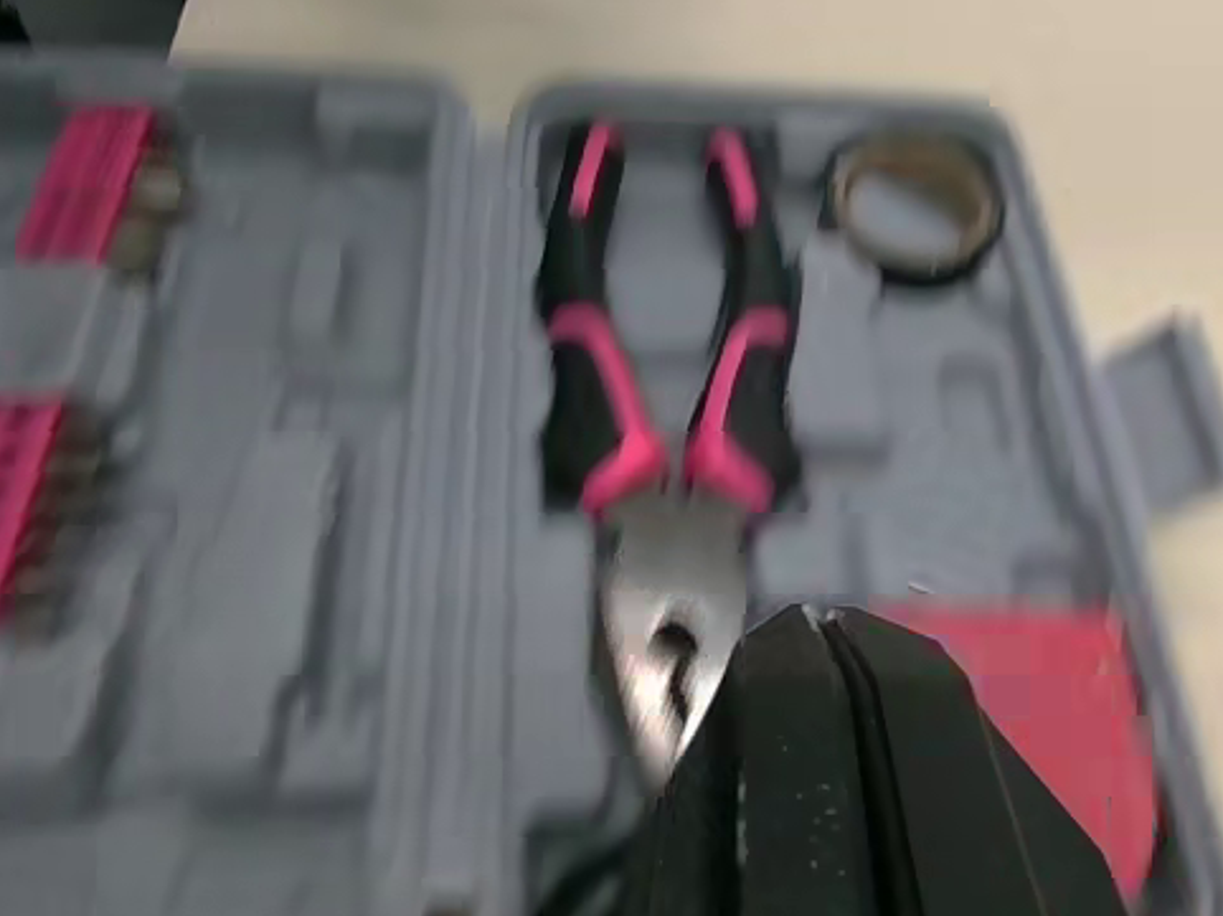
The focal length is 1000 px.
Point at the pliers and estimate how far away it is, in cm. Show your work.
Pixel: (676, 539)
Edges: (540, 456), (796, 449)
Span in pixels = sqrt((796 - 540)**2 + (456 - 449)**2) = 256 px
Physical span ~ 4.6 cm
Distance = focal length * physical span / span in pixels = 1000 * 4.6 / 256 = 18.0 cm
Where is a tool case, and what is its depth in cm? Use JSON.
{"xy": [275, 724], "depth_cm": 15.9}
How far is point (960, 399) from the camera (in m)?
0.204
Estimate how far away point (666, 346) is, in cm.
20.1
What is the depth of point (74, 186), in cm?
20.0
